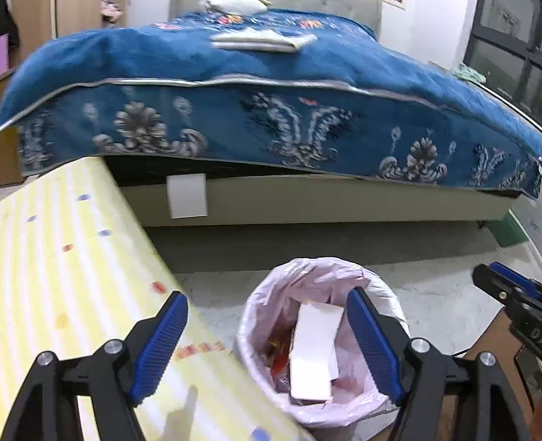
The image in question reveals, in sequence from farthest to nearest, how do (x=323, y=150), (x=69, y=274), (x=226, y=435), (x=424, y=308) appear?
(x=424, y=308) → (x=323, y=150) → (x=69, y=274) → (x=226, y=435)

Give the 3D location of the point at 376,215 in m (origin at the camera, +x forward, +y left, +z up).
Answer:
(0.712, -0.306, 0.015)

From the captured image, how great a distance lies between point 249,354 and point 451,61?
8.422ft

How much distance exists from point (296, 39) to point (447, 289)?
0.885m

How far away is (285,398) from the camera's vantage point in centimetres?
26.7

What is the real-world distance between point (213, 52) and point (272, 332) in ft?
1.663

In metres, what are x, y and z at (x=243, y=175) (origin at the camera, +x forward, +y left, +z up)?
(0.548, 0.060, 0.097)

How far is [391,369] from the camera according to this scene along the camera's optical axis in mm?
63

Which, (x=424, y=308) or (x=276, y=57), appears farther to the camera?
(x=424, y=308)

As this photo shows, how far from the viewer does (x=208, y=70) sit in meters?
0.347

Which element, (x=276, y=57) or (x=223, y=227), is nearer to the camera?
(x=276, y=57)

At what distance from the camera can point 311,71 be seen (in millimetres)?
376

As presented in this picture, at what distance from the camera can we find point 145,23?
163.0cm

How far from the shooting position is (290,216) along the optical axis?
66.1 centimetres

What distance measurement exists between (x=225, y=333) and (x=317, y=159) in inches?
17.85

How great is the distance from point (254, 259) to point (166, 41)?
60.3cm

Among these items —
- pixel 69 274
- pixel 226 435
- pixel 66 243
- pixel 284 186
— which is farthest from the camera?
pixel 284 186

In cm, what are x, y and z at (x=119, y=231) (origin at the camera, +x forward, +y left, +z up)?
(25.3, 16.8, -1.1)

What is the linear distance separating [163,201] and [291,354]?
41.6 cm

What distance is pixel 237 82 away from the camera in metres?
0.371

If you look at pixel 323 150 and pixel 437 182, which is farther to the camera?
pixel 437 182

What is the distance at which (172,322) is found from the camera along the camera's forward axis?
0.296ft

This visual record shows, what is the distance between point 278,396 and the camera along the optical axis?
0.872ft
